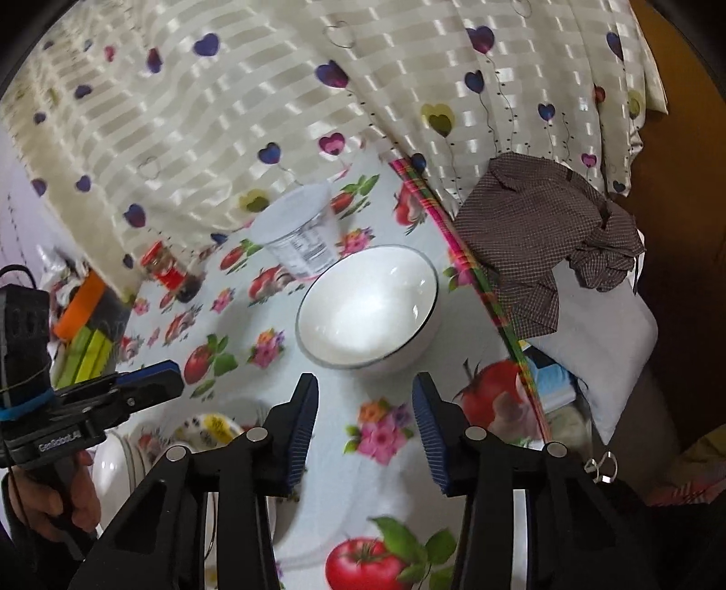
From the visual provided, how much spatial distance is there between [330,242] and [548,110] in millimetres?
591

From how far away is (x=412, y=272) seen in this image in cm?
22.9

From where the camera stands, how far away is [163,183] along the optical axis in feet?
1.439

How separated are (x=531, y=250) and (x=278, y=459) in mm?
494

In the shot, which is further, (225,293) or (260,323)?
(225,293)

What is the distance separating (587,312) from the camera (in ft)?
1.221

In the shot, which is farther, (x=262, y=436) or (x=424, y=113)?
(x=424, y=113)

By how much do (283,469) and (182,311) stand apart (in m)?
0.552

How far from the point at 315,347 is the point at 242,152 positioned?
0.452 meters

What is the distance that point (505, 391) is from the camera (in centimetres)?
18.3

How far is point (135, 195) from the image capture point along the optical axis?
428mm

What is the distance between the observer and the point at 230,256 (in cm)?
53.7

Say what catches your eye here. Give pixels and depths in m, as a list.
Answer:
- crumpled checked cloth (544, 235): 0.406 m
- curtain (227, 114): 0.377 m
- red-labelled jar (170, 272): 0.453 m

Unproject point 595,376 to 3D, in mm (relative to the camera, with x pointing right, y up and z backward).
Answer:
(381, -111, -328)

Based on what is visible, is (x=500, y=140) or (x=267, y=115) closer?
(x=267, y=115)

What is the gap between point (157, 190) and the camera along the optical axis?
17.53 inches

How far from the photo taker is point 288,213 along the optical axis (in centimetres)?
31.8

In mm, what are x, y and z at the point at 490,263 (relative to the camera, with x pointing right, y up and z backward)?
(231, 80, -461)
